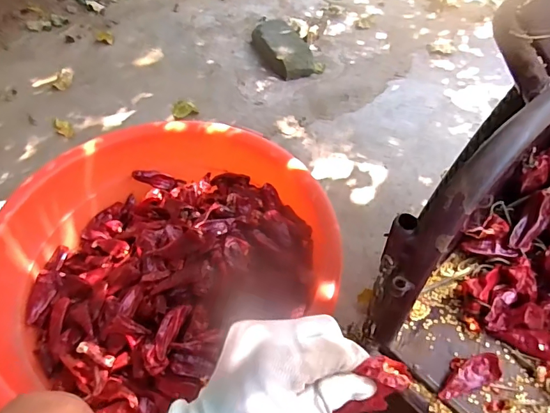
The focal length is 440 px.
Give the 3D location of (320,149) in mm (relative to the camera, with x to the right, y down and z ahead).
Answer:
(116, -144, 1125)

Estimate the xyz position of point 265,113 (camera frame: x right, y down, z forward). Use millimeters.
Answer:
(-25, -244, 1153)

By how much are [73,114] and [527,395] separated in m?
1.151

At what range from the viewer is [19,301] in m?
0.739

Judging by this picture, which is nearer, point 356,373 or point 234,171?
point 356,373

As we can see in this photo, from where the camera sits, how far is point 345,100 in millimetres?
1226

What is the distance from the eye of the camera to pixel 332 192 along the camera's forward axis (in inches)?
41.95

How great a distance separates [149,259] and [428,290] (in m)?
0.435

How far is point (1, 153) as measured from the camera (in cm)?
107.3

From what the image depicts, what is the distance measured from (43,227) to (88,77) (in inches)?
24.03

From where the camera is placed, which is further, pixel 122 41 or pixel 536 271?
pixel 122 41

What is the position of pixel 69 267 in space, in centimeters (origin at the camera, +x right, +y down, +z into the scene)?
(-38.4, 11.4, 82.4)

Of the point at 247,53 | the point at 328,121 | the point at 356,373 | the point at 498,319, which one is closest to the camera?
the point at 356,373

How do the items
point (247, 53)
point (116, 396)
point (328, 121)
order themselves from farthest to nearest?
point (247, 53)
point (328, 121)
point (116, 396)

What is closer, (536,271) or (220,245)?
(536,271)

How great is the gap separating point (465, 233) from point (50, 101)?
3.672 ft

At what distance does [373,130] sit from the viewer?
1.187 metres

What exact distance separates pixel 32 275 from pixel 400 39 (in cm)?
124.3

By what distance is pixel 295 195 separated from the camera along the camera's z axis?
805 mm

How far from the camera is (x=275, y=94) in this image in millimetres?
1199

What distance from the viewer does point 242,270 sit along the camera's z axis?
0.704m

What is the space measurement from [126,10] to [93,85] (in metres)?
0.381

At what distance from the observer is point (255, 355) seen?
265 mm
